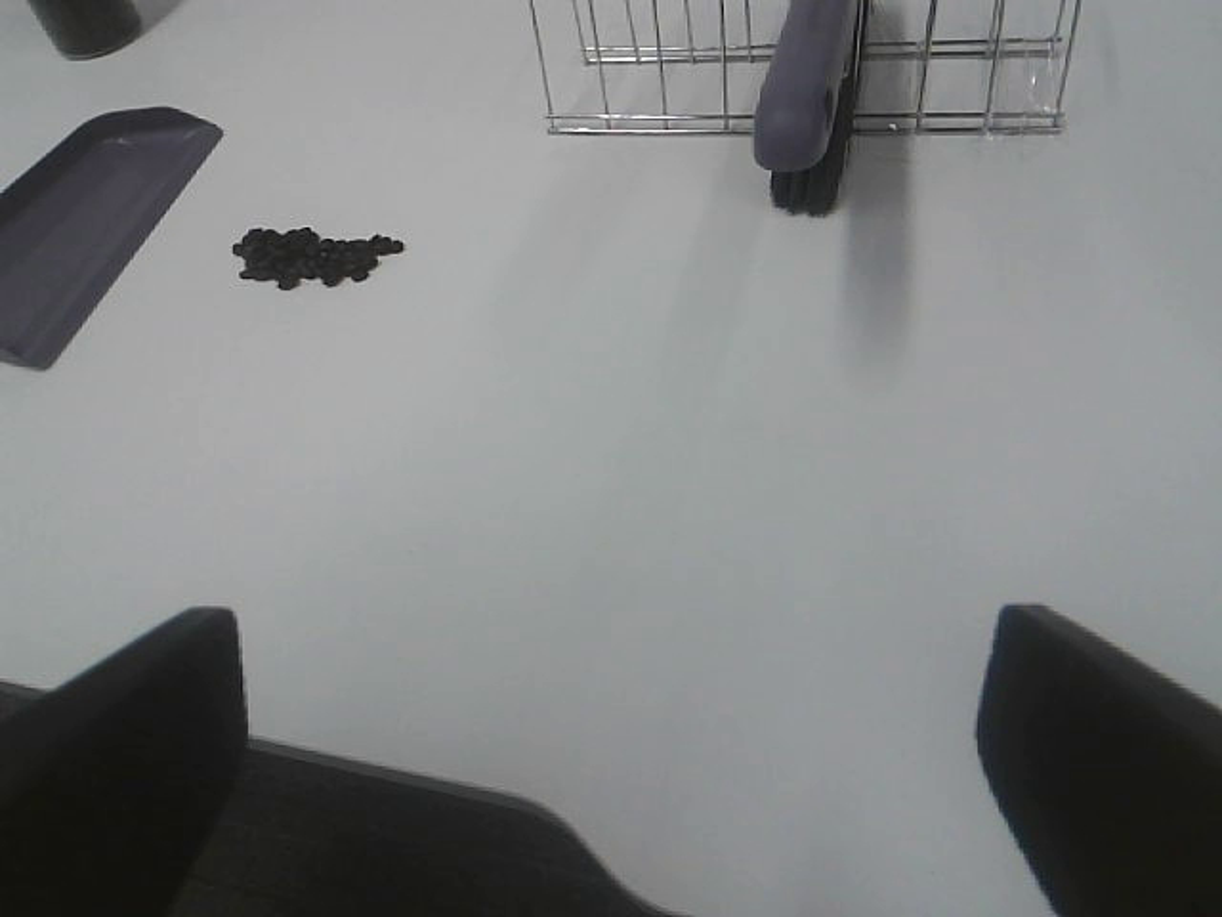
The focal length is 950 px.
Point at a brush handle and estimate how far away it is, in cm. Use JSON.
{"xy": [795, 113], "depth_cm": 35.1}
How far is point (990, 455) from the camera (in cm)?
40.3
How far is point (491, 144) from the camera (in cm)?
59.8
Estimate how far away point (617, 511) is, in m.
0.410
